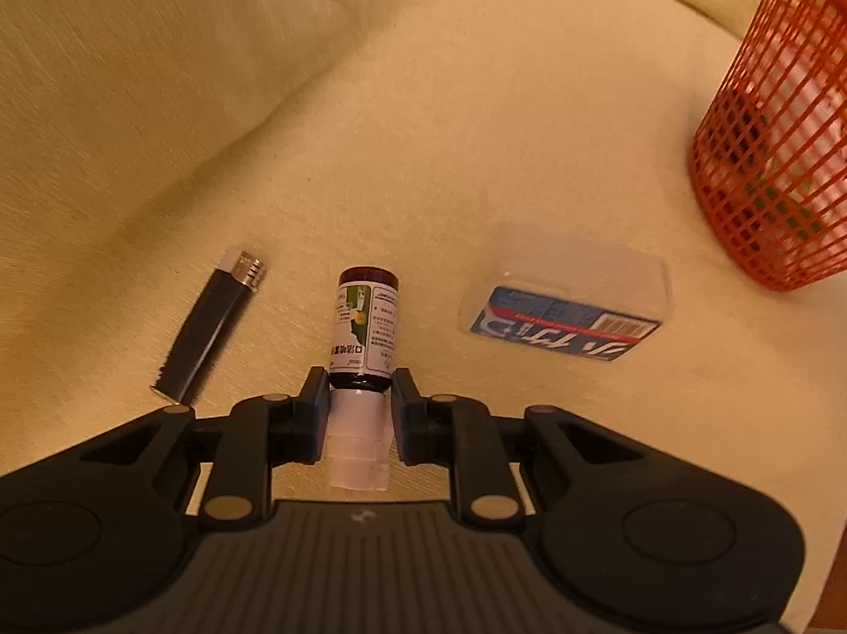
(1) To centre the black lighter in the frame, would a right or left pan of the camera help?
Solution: Left
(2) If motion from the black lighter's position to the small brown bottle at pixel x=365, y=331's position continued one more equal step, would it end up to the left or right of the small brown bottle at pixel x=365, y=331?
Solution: Right
